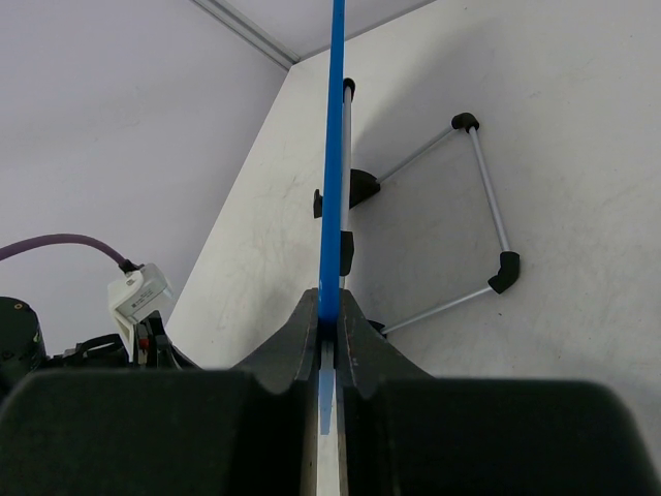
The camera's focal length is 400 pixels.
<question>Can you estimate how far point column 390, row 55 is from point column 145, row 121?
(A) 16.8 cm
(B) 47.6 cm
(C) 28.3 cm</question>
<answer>(B) 47.6 cm</answer>
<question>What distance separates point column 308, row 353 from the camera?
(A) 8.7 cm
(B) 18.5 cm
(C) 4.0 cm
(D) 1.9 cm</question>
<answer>(A) 8.7 cm</answer>
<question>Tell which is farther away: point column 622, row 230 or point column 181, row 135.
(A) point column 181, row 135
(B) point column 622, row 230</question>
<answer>(A) point column 181, row 135</answer>
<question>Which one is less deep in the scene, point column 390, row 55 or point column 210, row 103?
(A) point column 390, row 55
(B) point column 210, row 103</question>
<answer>(A) point column 390, row 55</answer>
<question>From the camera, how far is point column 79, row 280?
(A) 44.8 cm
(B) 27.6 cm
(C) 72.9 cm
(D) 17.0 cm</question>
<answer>(C) 72.9 cm</answer>
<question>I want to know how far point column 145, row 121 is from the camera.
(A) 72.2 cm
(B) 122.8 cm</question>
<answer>(A) 72.2 cm</answer>
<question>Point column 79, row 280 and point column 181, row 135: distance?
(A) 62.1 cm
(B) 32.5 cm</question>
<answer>(B) 32.5 cm</answer>
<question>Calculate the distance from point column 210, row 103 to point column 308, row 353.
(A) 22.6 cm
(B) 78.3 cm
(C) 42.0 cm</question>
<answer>(B) 78.3 cm</answer>
